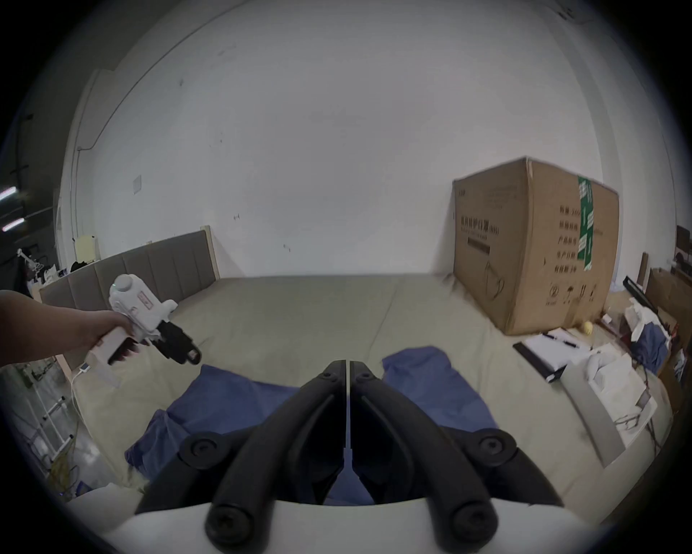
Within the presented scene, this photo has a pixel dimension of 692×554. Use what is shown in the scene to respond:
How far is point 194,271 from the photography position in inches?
41.24

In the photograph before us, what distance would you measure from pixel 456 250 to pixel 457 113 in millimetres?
755

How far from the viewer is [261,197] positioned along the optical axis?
1.07 metres

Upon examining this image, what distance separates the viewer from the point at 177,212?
118.9cm

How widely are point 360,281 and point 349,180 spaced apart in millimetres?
512

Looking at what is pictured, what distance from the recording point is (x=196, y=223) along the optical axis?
3.902 feet

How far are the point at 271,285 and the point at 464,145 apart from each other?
1261mm

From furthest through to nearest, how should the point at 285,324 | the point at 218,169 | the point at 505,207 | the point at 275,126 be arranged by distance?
the point at 218,169 → the point at 275,126 → the point at 285,324 → the point at 505,207

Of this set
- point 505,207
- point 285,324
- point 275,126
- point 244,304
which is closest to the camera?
point 505,207

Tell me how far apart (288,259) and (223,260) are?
51.6 centimetres

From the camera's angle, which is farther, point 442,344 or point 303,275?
point 303,275

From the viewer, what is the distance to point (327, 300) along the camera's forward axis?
796 mm

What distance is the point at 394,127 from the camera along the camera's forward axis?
2.748 feet

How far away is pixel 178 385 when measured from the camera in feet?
1.15

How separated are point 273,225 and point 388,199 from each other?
0.65m

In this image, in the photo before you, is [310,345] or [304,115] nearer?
[310,345]

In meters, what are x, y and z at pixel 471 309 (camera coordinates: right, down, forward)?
(0.442, 0.113, 0.628)

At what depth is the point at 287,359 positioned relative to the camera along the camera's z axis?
47.1 centimetres

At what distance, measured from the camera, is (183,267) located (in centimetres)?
96.5

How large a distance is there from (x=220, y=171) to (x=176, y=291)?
790 millimetres

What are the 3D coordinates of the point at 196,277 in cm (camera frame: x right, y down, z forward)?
(-93.4, 0.0, 106.6)

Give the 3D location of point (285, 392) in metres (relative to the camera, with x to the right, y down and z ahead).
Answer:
(-0.125, 0.236, 0.369)
